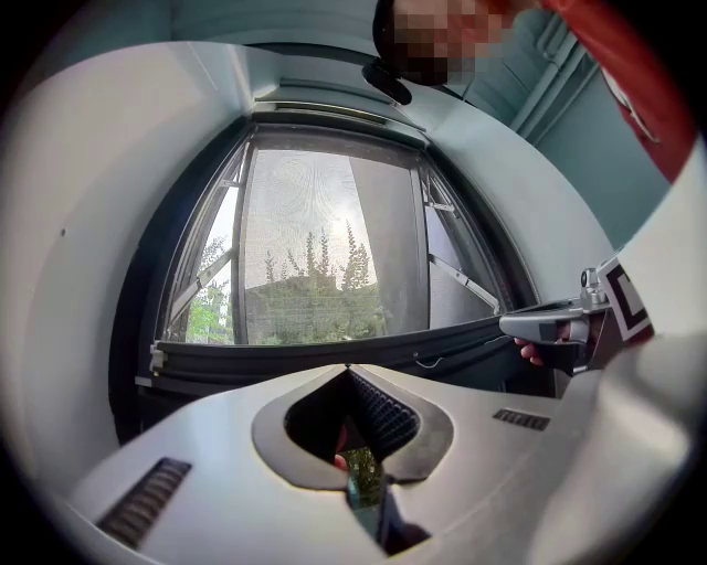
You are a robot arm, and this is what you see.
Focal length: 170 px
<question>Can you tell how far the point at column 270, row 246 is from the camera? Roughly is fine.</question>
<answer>49 centimetres</answer>
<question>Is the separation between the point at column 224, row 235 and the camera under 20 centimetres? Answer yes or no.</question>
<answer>no</answer>
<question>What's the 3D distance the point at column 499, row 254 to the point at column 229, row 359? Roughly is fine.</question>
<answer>58 centimetres</answer>
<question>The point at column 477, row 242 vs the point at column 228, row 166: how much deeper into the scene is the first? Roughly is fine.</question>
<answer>8 centimetres</answer>
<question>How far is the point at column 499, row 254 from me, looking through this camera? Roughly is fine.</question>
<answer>35 centimetres</answer>
